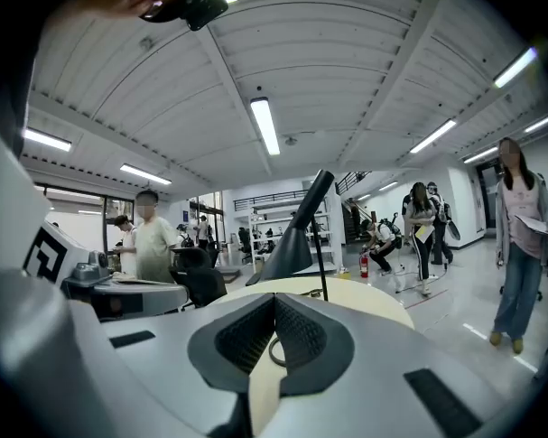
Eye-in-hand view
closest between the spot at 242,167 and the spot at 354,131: spot at 354,131
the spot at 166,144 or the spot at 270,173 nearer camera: spot at 166,144
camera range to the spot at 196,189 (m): 4.23
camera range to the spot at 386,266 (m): 2.43
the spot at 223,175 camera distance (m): 3.85
